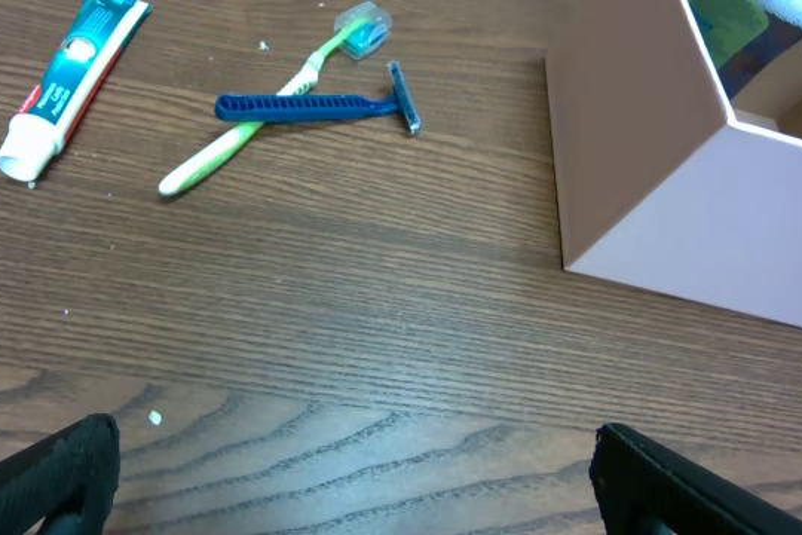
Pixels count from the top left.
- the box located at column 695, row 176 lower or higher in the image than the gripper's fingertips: higher
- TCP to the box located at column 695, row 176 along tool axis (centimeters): 11
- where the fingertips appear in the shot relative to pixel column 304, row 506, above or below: above
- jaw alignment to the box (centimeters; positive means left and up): [-13, 2]
